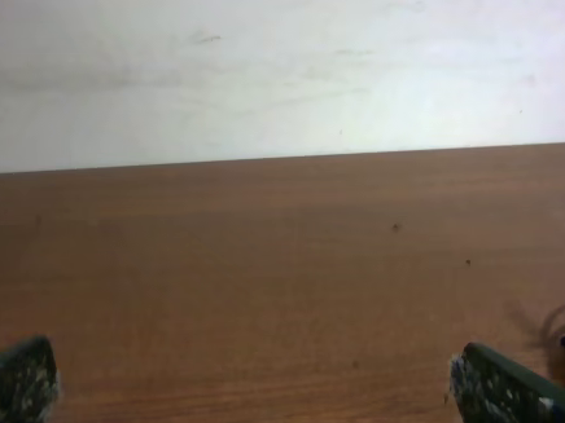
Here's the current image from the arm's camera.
### What's the z-distance of the surface at [425, 53] from the camera?
a) 574 mm
b) 313 mm
a

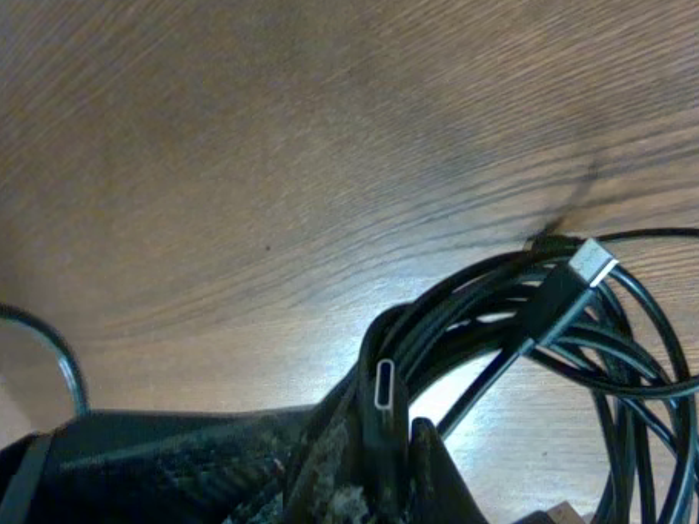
### What's the z-distance of the surface at [303, 114] from the camera?
a) 254 mm
b) 465 mm
a

